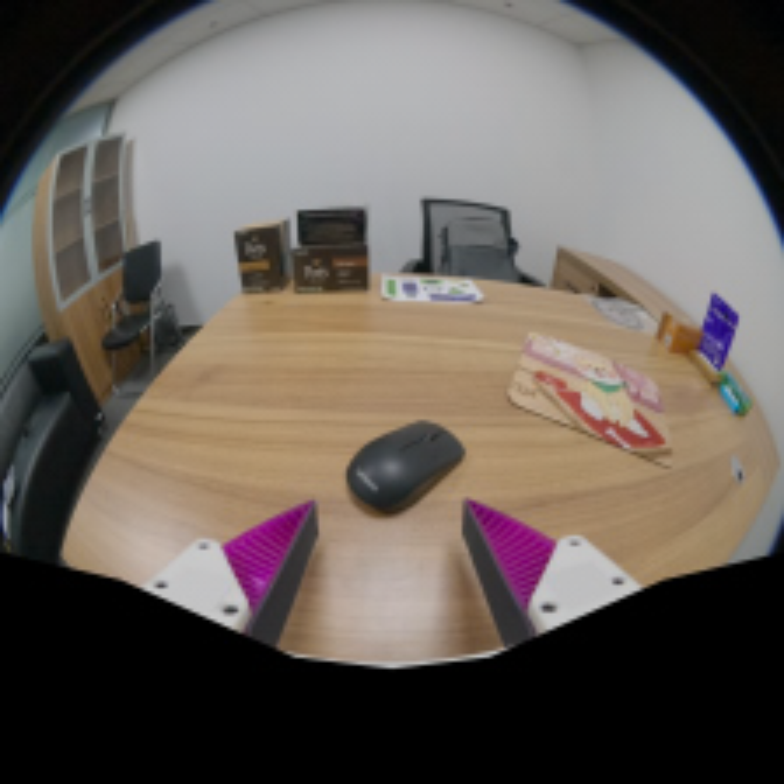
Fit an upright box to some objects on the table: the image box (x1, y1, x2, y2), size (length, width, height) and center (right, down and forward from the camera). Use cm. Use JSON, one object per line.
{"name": "black computer mouse", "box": [346, 420, 466, 511], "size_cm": [9.8, 5.4, 3.0], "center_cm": [1.3, 6.1, 24.9]}

